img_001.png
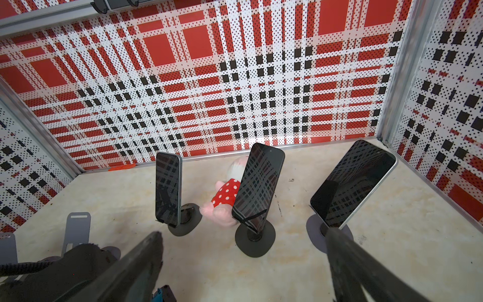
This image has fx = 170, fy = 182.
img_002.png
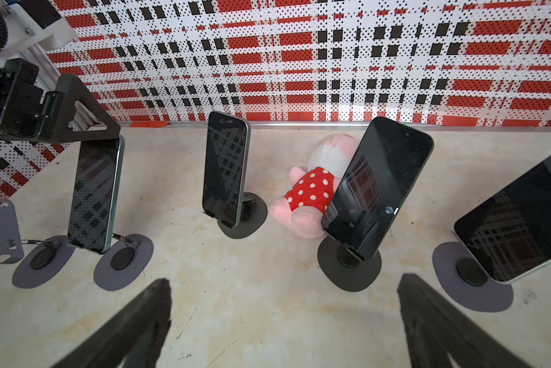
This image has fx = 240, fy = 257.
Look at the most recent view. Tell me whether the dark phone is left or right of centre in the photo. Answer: Right
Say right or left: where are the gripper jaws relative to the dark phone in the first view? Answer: Right
